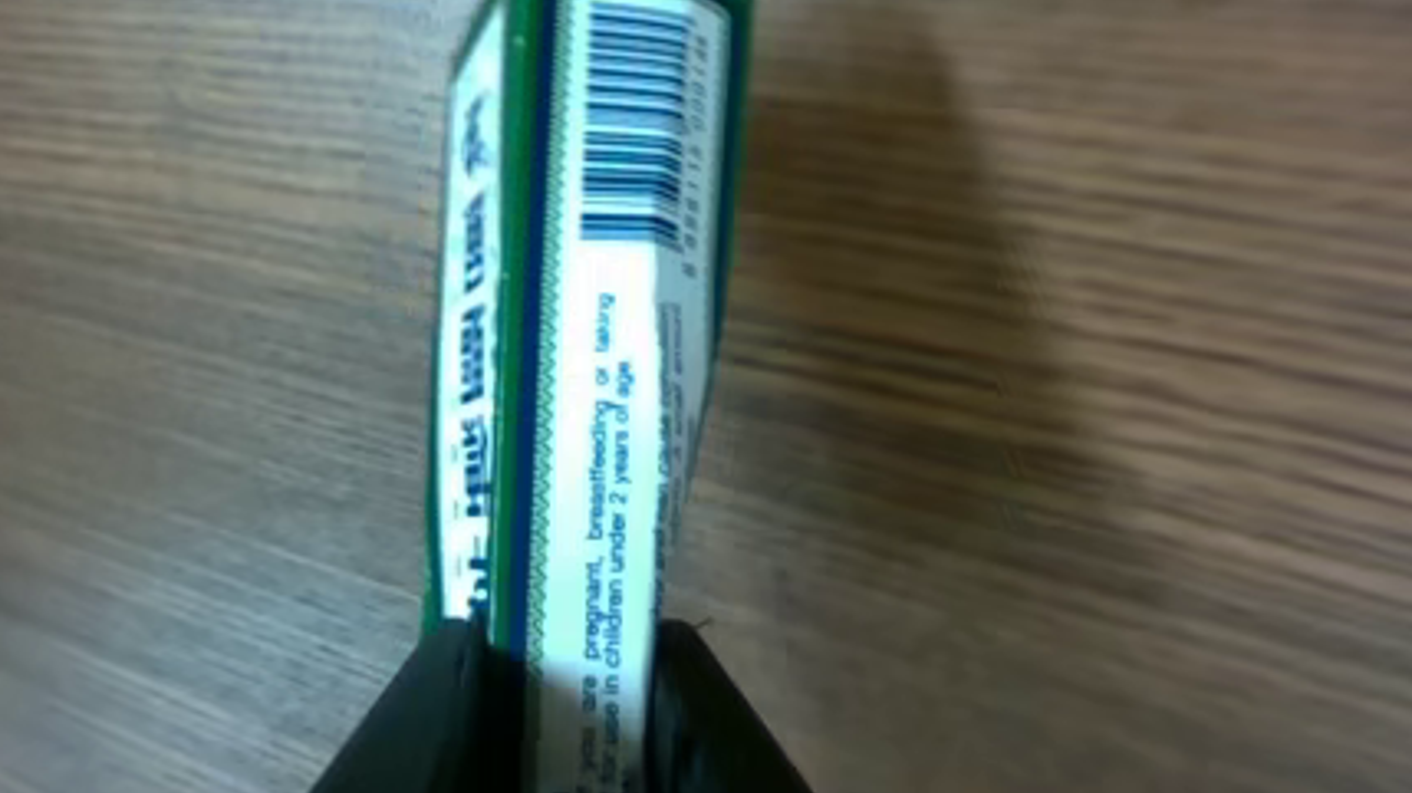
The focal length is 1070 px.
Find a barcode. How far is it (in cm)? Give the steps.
Location: (636, 37)
Endpoints: (629, 243), (639, 9)
Span in pixels = √((639 - 629)² + (243 - 9)²) = 234 px
Actual span ≈ 1.8 cm
Distance = focal length · actual span / span in pixels = 1070 · 1.8 / 234 = 8.2 cm
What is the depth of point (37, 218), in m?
0.20
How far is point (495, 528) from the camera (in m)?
0.08
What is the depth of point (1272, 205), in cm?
11.4
